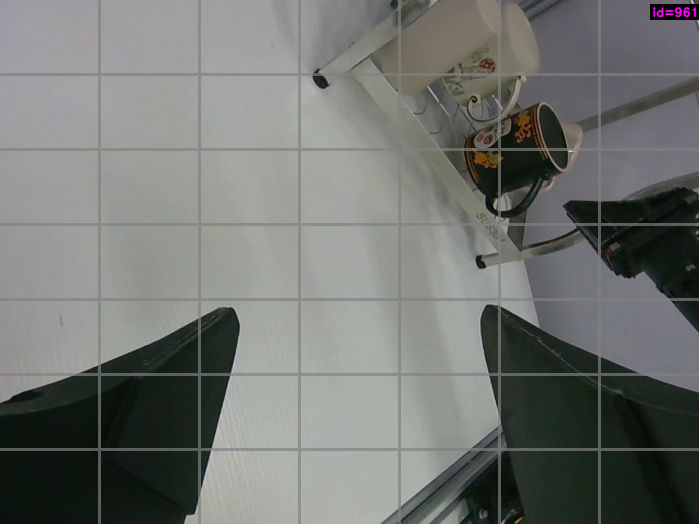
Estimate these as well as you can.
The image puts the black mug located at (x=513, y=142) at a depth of 0.573 m.
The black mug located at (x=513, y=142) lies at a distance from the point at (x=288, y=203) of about 0.326 m.
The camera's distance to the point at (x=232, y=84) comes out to 0.427 m.
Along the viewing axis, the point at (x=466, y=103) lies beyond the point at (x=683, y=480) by 0.578 m.
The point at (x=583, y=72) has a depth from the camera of 0.775 m.
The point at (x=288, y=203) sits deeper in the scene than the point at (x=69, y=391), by 0.371 m.
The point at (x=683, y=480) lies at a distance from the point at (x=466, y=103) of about 0.649 m.
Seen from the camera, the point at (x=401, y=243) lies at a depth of 0.565 m.
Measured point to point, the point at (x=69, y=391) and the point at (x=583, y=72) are 0.921 m apart.
